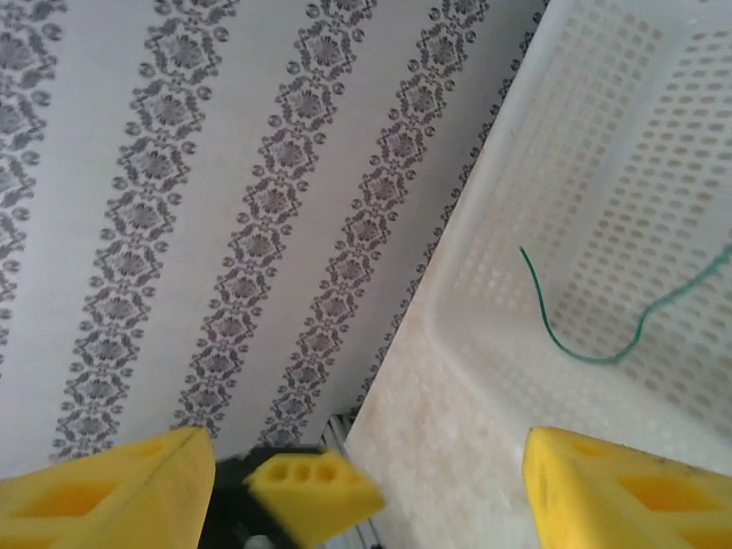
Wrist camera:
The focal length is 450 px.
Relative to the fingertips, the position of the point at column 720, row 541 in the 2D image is lower.
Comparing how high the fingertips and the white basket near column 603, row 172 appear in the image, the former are lower.
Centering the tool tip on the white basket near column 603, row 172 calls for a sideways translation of 20.1 cm to the right.
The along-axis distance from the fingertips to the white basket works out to 31.0 cm.
